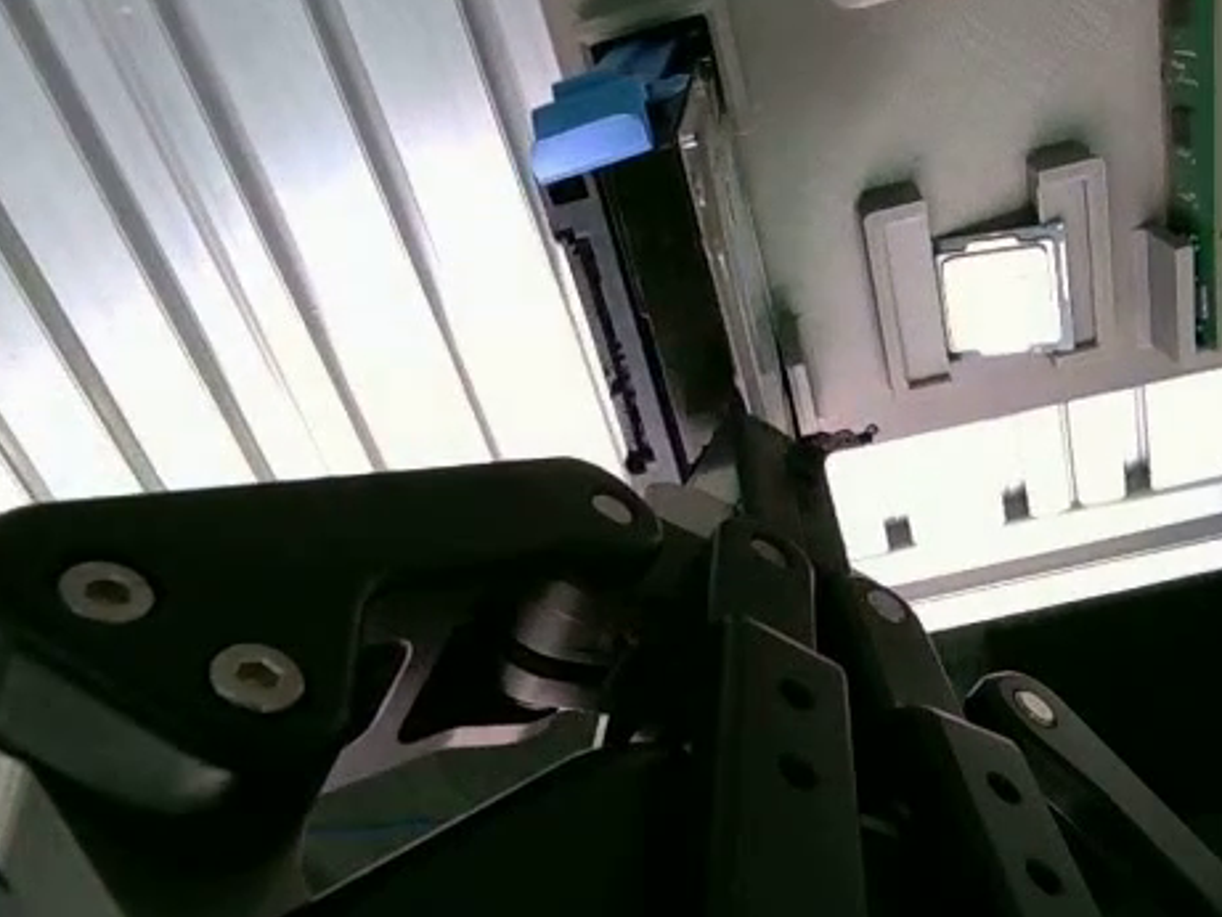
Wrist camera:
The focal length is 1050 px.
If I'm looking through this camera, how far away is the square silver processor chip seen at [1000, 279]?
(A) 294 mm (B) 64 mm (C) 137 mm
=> A
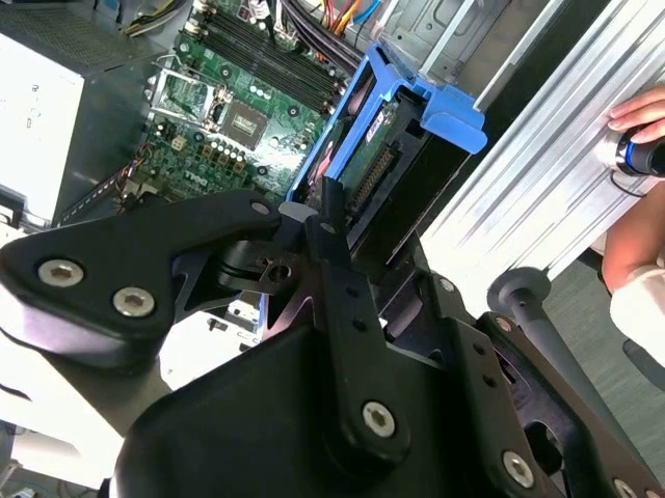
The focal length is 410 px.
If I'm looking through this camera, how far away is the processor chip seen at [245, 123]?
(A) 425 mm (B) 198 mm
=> A
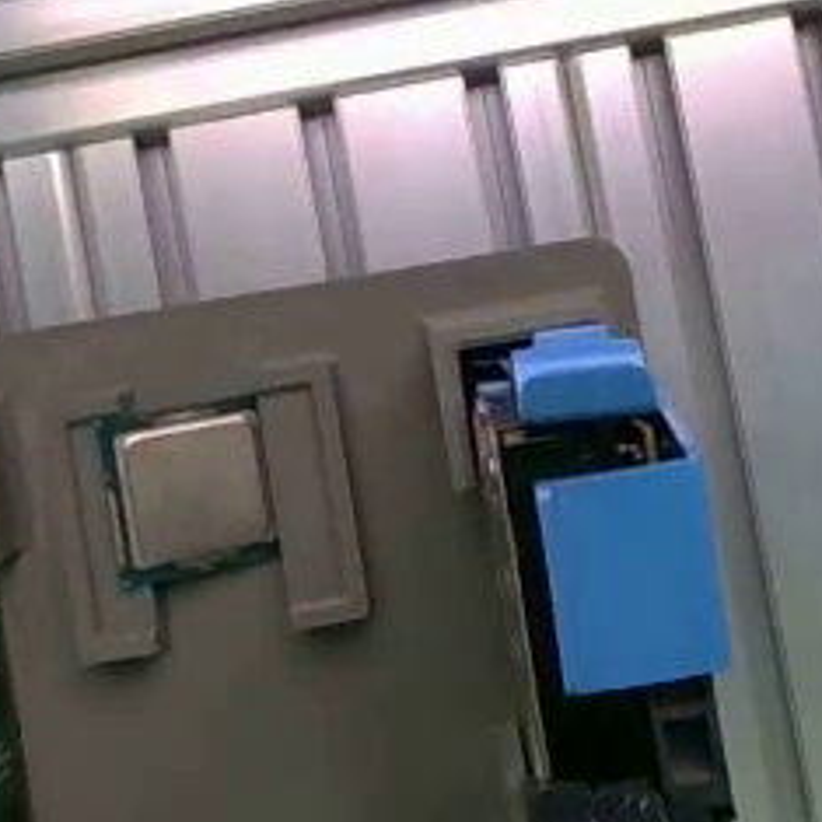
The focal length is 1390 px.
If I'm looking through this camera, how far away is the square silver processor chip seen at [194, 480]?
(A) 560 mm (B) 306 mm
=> B
